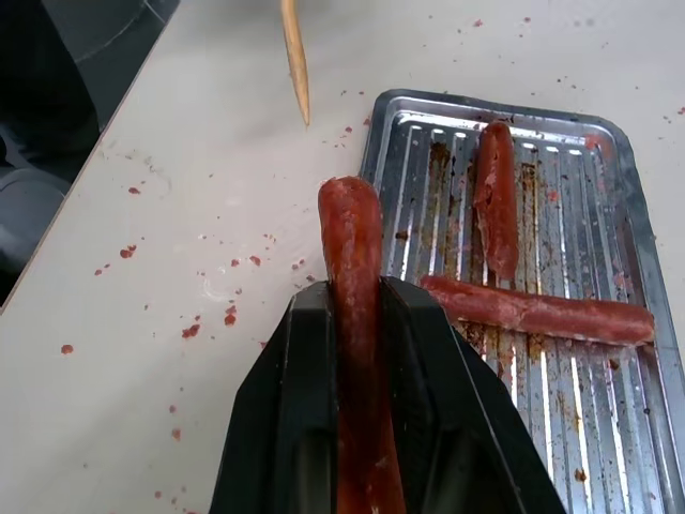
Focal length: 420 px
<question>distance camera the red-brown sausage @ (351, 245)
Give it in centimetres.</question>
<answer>Approximately 9.5cm.</answer>
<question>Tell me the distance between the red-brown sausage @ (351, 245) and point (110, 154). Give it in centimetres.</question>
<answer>Approximately 19.4cm.</answer>
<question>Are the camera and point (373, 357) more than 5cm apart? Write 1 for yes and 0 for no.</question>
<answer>1</answer>
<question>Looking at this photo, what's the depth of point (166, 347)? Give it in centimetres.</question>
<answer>Approximately 17.8cm.</answer>
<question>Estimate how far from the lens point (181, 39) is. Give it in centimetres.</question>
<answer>Approximately 28.6cm.</answer>
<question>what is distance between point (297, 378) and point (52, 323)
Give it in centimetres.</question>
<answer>Approximately 16.4cm.</answer>
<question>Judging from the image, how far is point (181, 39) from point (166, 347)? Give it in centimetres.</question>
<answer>Approximately 21.9cm.</answer>
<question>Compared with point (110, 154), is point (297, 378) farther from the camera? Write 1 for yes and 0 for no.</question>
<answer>0</answer>
